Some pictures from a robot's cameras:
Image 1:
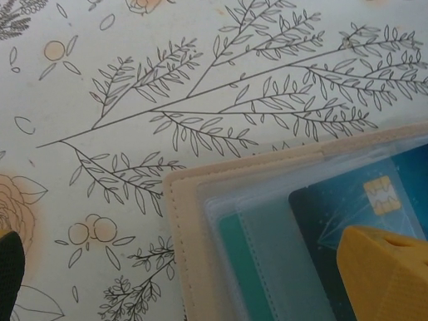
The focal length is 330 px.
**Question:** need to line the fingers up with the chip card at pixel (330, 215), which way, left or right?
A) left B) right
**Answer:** B

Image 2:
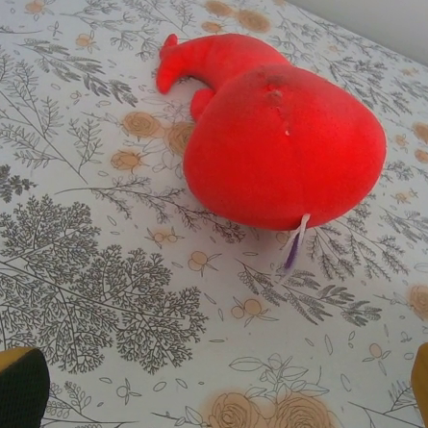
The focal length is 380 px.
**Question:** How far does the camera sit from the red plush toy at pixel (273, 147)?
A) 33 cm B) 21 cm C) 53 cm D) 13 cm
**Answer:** B

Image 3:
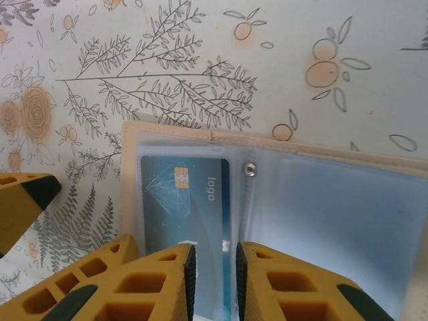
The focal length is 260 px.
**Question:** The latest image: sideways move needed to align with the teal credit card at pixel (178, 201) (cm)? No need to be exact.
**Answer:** Left: 2 cm

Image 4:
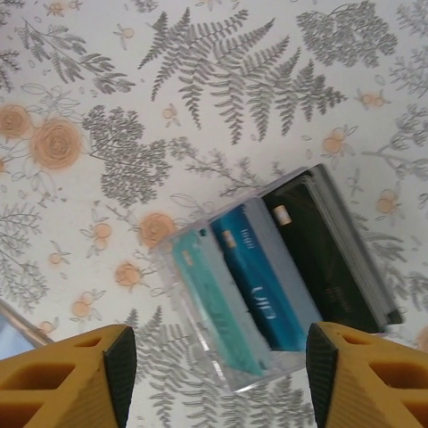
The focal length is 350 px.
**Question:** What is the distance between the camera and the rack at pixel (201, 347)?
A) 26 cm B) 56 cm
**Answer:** A

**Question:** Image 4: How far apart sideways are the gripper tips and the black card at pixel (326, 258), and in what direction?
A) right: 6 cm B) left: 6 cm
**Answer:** A

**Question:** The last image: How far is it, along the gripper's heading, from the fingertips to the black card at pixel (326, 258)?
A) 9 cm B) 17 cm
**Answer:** A

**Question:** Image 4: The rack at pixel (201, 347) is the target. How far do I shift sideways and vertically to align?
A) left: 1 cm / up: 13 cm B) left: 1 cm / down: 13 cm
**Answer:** B

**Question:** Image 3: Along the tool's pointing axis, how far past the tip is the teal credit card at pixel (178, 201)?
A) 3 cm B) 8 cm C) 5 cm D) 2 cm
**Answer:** C

